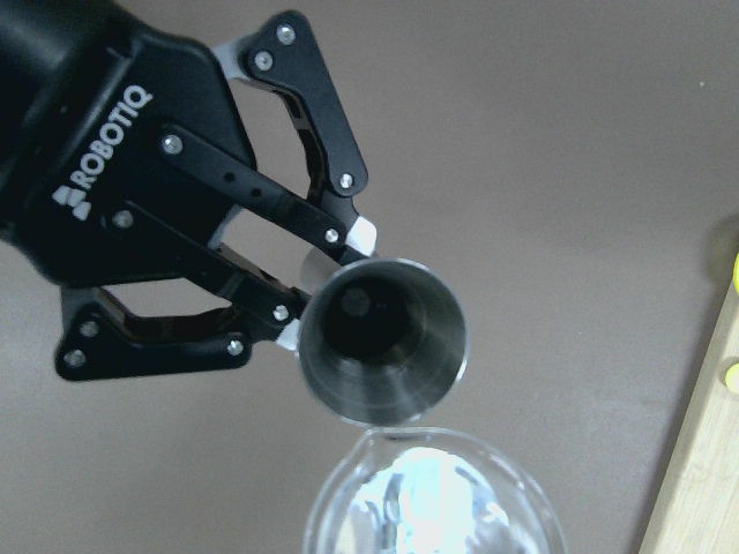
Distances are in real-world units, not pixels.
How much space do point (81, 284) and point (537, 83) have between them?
315 millimetres

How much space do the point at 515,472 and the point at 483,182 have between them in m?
0.214

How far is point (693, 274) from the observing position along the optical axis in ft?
1.242

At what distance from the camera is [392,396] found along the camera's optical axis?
0.164 meters

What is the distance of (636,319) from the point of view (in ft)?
1.255

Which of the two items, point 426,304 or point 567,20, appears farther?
point 567,20

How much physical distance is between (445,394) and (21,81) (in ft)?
0.441

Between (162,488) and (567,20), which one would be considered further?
(162,488)

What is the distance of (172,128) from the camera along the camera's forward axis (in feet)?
0.496

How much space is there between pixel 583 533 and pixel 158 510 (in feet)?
1.049

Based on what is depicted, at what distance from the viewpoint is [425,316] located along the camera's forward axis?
17.6 centimetres

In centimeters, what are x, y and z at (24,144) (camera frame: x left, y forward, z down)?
(8.8, 13.6, -3.3)

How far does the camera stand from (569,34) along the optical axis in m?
0.359

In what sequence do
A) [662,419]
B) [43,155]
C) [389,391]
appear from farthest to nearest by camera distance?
[662,419] → [389,391] → [43,155]

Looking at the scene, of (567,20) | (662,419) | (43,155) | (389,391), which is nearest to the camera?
(43,155)

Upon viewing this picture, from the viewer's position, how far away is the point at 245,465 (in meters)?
0.395

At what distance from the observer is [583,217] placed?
37.4cm

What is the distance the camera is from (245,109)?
0.363 metres

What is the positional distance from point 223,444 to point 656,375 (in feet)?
1.050

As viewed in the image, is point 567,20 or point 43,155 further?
point 567,20

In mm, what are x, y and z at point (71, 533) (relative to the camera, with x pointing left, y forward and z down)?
(226, 401, 195)

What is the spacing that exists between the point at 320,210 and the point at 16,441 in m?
0.357

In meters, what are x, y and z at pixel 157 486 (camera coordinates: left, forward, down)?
(0.158, 0.396, 0.157)
